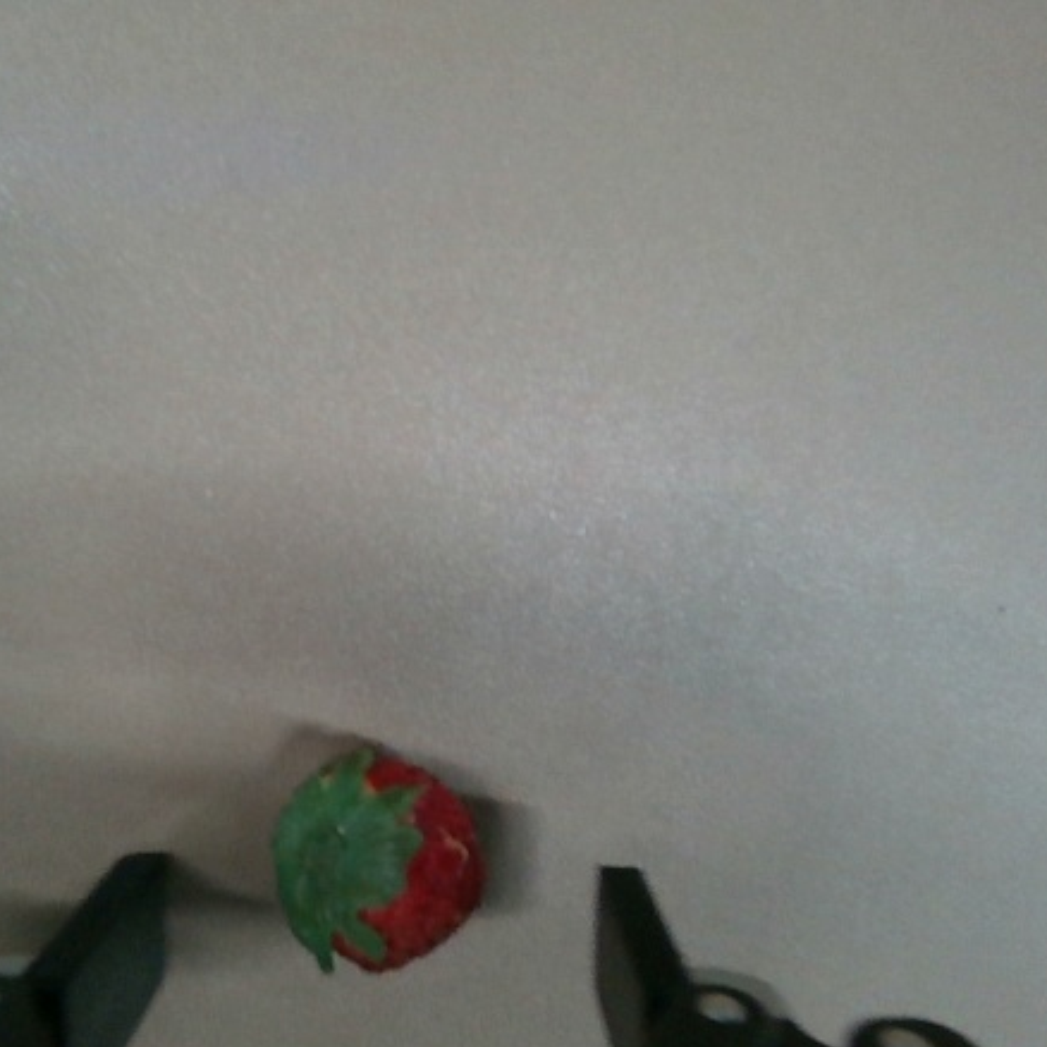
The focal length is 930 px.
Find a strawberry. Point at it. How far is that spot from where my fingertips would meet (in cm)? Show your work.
Where the fingertips would meet: at (382, 934), depth ≈ 16.4 cm
Strawberry: at (376, 854), depth ≈ 14.0 cm
Ahead = object depth - fingertip depth = 14.0 - 16.4 = -2.4 cm
Right of the fingertips ≈ 0.1 cm
Down from the fingertips ≈ -2.1 cm
Straight-line distance = sqrt(ahead^2 + right^2 + down^2) = sqrt((-2.4)^2 + 0.1^2 + (-2.1)^2) = 3.2 cm
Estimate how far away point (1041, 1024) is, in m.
0.206
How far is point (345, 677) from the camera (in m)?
0.148
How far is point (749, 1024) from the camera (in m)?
0.107
